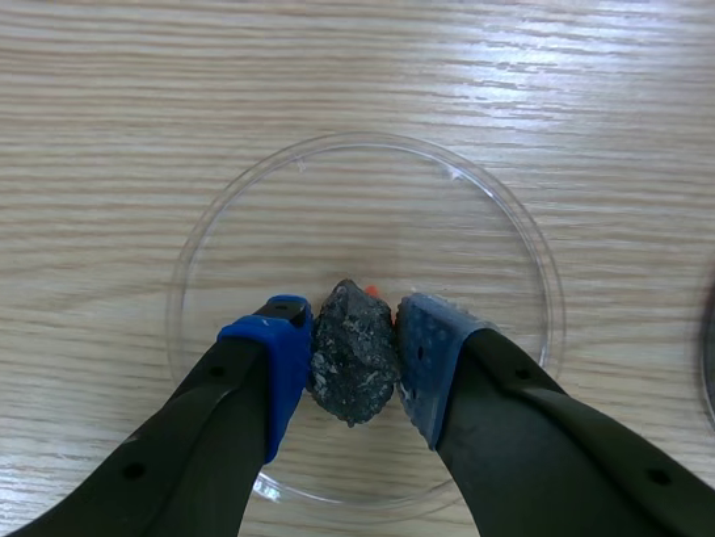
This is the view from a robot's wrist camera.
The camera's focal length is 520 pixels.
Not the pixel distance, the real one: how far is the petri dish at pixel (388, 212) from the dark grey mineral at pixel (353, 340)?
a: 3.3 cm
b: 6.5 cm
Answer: a
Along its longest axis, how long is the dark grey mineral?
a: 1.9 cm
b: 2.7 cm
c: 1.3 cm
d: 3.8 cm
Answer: d
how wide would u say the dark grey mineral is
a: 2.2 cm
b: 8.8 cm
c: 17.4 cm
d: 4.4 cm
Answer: a
